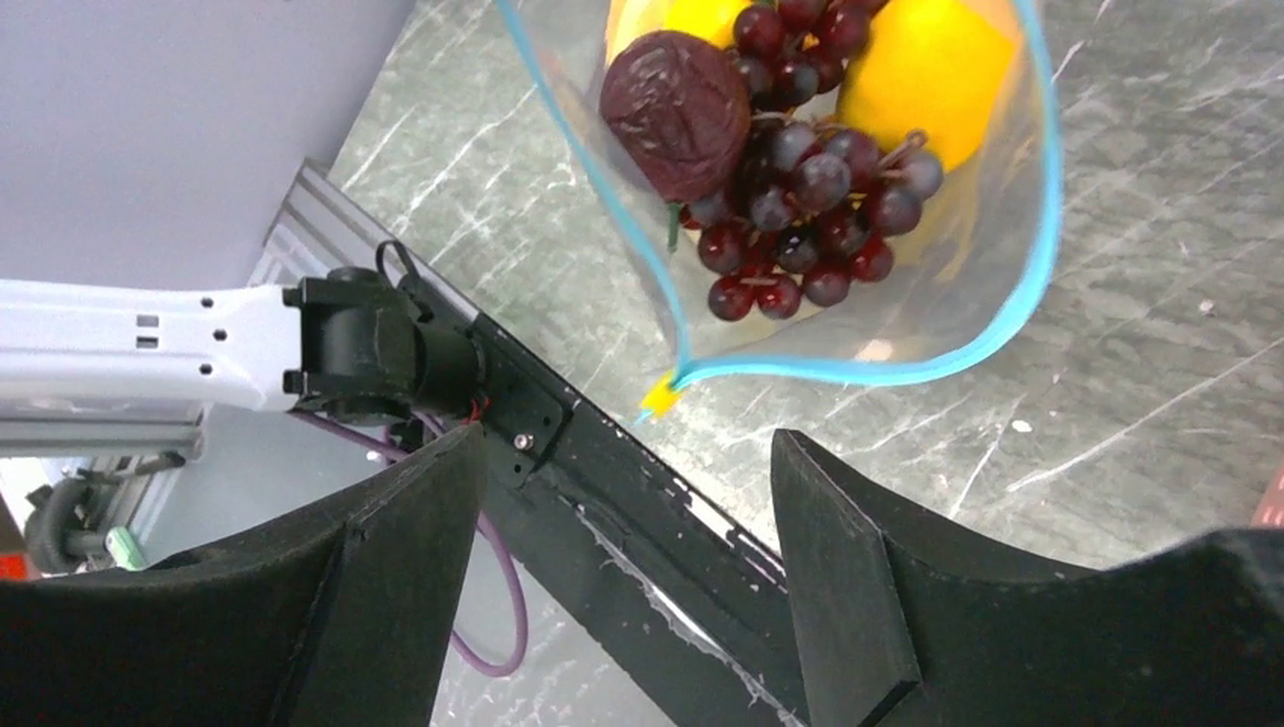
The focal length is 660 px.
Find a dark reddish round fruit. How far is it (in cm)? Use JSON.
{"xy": [827, 280], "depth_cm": 26.6}
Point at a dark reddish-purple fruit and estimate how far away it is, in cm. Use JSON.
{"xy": [676, 94], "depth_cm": 21.6}
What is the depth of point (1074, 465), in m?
0.316
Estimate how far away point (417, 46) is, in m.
0.574
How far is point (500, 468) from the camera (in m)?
0.466
